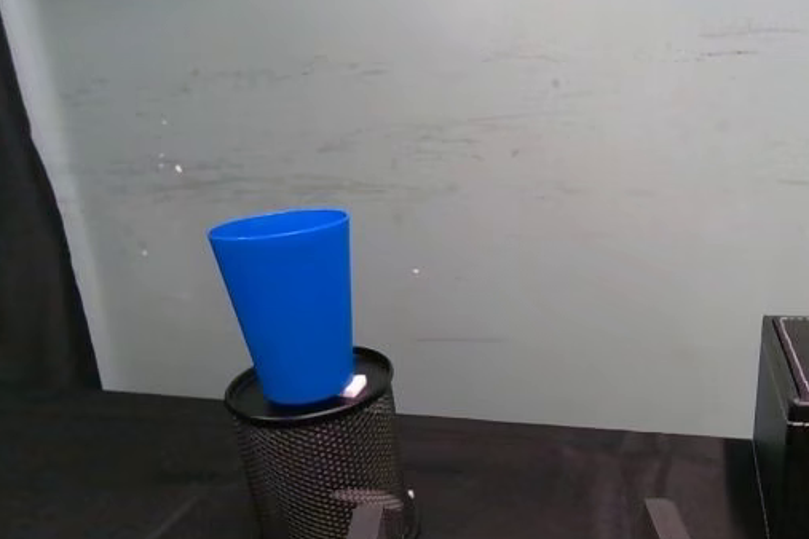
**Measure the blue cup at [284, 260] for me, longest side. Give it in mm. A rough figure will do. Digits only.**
95

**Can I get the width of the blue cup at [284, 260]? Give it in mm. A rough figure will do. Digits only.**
49

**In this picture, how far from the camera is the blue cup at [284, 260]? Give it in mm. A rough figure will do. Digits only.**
254

